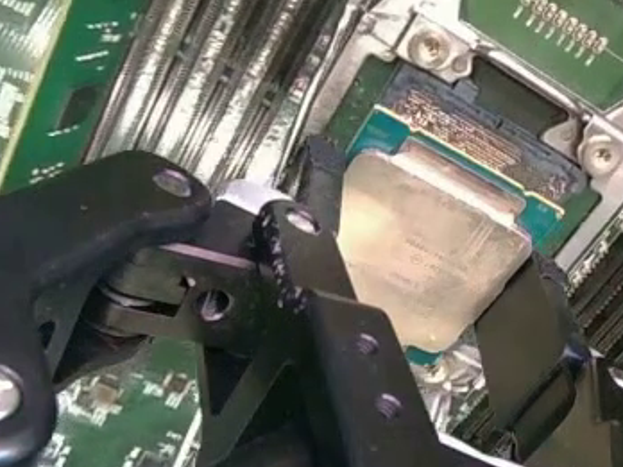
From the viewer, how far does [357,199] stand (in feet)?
0.460

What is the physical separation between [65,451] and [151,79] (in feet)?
0.393

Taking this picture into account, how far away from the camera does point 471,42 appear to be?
0.486ft

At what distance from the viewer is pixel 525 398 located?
123 mm

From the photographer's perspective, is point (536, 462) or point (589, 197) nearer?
point (536, 462)

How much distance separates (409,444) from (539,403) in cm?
5.6

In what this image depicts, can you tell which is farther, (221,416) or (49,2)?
(49,2)

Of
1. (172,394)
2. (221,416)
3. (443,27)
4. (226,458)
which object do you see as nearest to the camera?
(226,458)

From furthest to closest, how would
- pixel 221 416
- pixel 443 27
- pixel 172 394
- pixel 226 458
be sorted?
pixel 172 394 → pixel 443 27 → pixel 221 416 → pixel 226 458

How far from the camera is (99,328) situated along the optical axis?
3.94 inches

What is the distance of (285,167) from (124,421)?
9.4 cm

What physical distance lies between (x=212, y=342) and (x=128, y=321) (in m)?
0.013

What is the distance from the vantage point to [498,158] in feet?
0.529

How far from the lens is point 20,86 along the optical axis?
6.54 inches

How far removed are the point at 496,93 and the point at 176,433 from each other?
13.2cm

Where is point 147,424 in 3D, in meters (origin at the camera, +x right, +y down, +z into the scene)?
(-0.047, 0.056, 0.208)

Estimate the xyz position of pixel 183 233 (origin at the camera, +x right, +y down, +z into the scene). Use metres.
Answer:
(-0.018, 0.000, 0.102)

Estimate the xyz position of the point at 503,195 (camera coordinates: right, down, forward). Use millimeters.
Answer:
(39, -8, 141)

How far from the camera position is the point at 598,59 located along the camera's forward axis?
6.02 inches

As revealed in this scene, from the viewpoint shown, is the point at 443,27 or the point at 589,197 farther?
the point at 589,197

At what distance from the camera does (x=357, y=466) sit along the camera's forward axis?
6.7cm

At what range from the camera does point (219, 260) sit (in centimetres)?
10.3

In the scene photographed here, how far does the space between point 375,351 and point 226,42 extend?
0.093 metres
